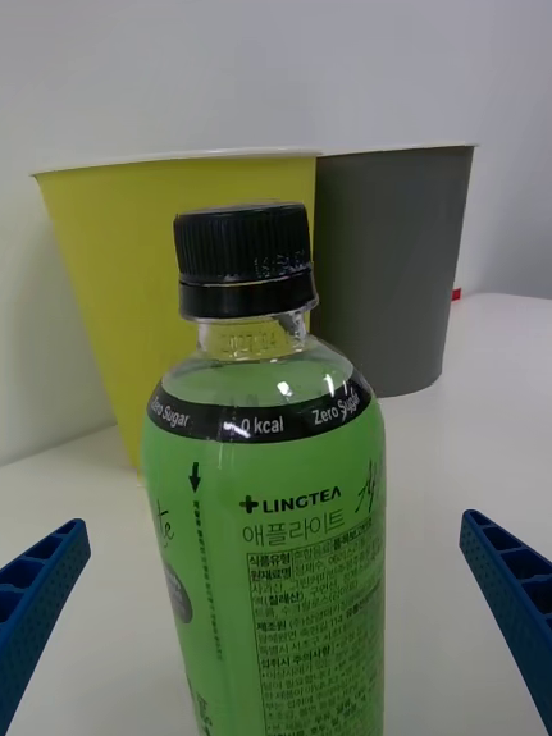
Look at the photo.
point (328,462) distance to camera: 10.6 centimeters
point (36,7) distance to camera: 38.0 centimeters
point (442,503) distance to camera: 33.3 centimeters
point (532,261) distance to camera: 94.5 centimeters
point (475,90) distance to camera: 72.5 centimeters
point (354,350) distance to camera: 48.8 centimeters
